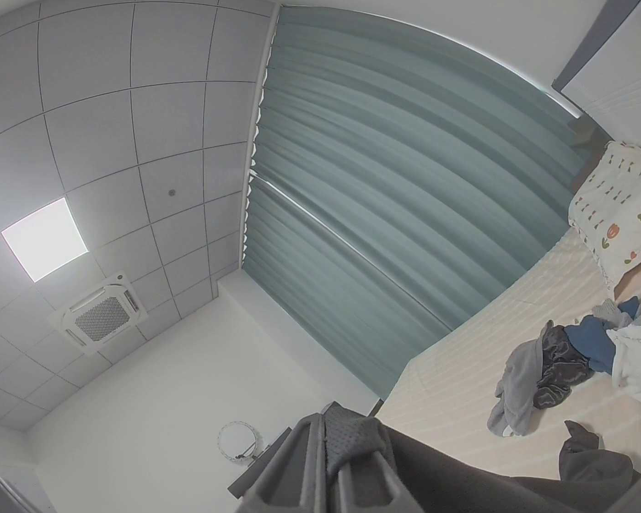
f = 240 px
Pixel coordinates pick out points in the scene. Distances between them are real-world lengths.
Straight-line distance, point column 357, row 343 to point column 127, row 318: 9.1 feet.
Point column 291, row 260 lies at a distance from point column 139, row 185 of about 5.7 feet.
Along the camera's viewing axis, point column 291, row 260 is 9.2 feet out.
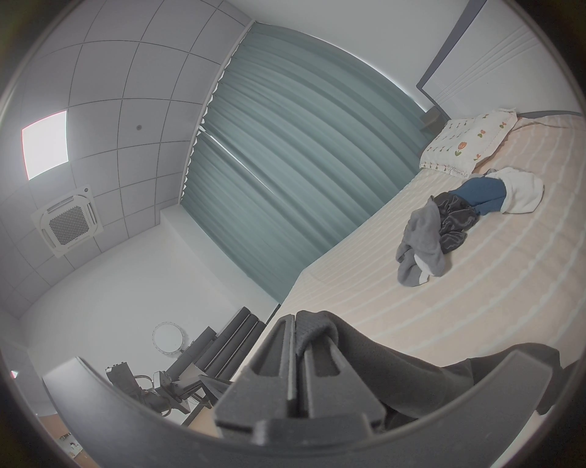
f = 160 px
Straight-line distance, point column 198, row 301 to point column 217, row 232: 4.1 feet.
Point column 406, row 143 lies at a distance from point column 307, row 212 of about 4.1 feet.
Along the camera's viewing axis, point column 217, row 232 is 8.7 feet out.
